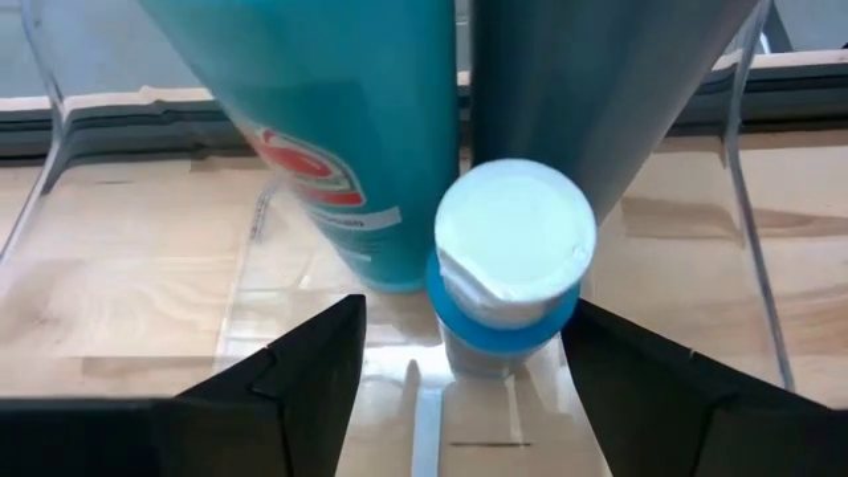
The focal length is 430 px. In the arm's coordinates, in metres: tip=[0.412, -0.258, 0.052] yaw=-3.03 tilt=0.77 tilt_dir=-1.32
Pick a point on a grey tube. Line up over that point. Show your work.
Grey tube: at (590, 93)
Going straight down, the gripper lands at: (465, 313)
Offset right in the image ≈ 0.025 m
Offset up in the image ≈ 0.028 m
Image right, in the arm's axes = (cos(yaw), sin(yaw)) = (cos(-3.03), sin(-3.03)) = (-0.994, -0.111)
Image up, in the arm's axes = (-sin(yaw), cos(yaw)) = (0.111, -0.994)
Move = offset right × image right + offset up × image up = 0.025 × (-0.994, -0.111) + 0.028 × (0.111, -0.994) = (-0.022, -0.031) m
Target = tip + move = (0.412, -0.258) + (-0.022, -0.031) = (0.390, -0.289) m
Distance to move = √((-0.022)² + (-0.031)²) = 0.038 m
Already lined up (within 0.02 m)? 0.038 ≥ 0.02, so no
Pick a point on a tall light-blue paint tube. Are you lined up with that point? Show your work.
Tall light-blue paint tube: at (347, 133)
Going straight down, the gripper lands at: (465, 313)
Offset right in the image ≈ -0.017 m
Offset up in the image ≈ 0.019 m
Image right, in the arm's axes = (cos(yaw), sin(yaw)) = (cos(-3.03), sin(-3.03)) = (-0.994, -0.111)
Image up, in the arm's axes = (-sin(yaw), cos(yaw)) = (0.111, -0.994)
Move = offset right × image right + offset up × image up = -0.017 × (-0.994, -0.111) + 0.019 × (0.111, -0.994) = (0.019, -0.017) m
Target = tip + move = (0.412, -0.258) + (0.019, -0.017) = (0.431, -0.275) m
Distance to move = √(0.019² + (-0.017)²) = 0.025 m
Lined up (within 0.02 m)? 0.025 ≥ 0.02, so no
